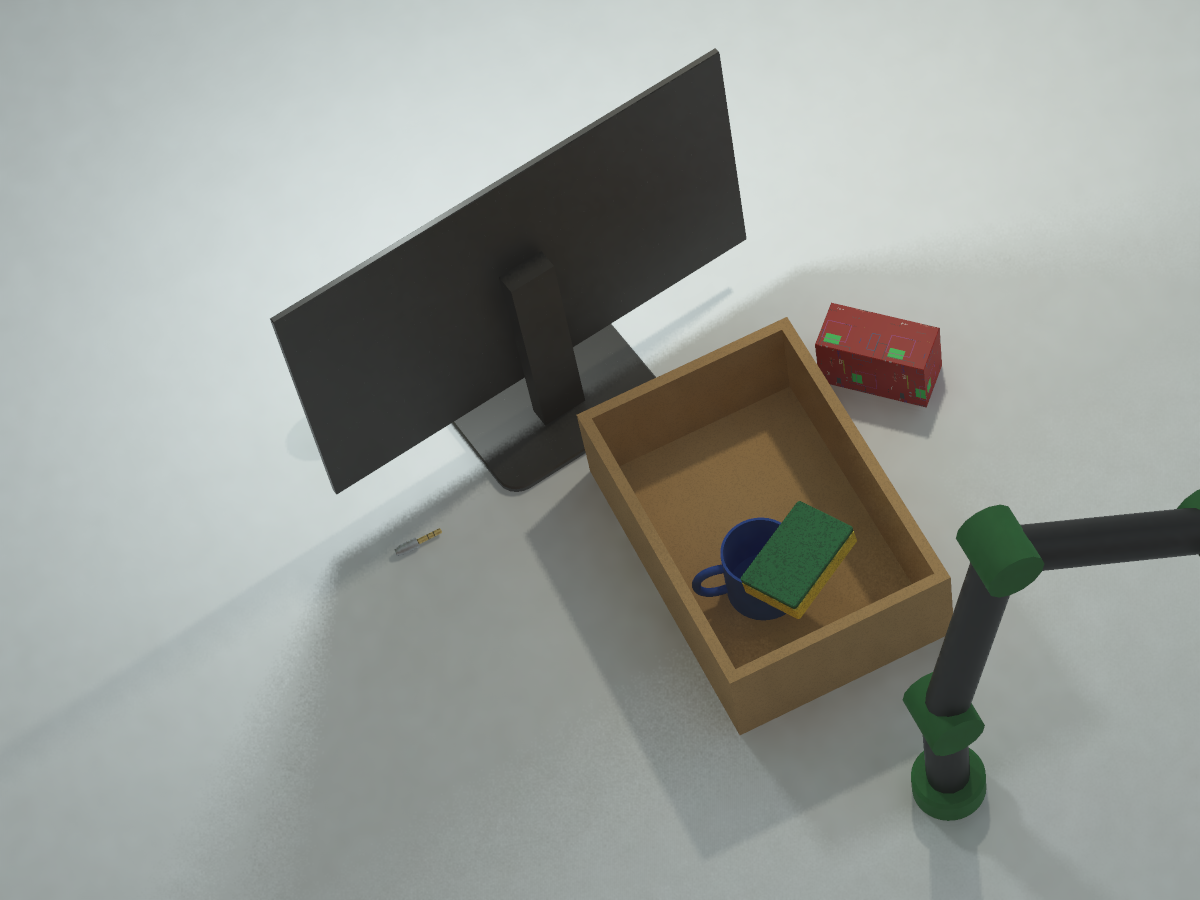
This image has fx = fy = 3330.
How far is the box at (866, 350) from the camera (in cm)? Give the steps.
Real size: about 14.4 cm
Edge pixels: (817, 339), (940, 369)
Size in the image = sqrt((940 - 817)^2 + (369 - 339)^2) = 127 px
Distance from the camera = focal length * real size / size in the image = 3330 * 14.4 / 127 = 377.6 cm
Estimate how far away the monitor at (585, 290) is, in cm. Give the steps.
Real size: about 55.7 cm
Edge pixels: (319, 452), (740, 196)
Size in the image = sqrt((740 - 319)^2 + (452 - 196)^2) = 493 px
Distance from the camera = focal length * real size / size in the image = 3330 * 55.7 / 493 = 376.2 cm
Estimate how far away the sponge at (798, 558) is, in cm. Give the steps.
Real size: about 11.8 cm
Edge pixels: (767, 602), (830, 516)
Size in the image = sqrt((830 - 767)^2 + (602 - 516)^2) = 107 px
Distance from the camera = focal length * real size / size in the image = 3330 * 11.8 / 107 = 367.2 cm
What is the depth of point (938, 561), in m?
3.514
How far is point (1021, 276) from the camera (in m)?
3.834
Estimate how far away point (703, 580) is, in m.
3.604
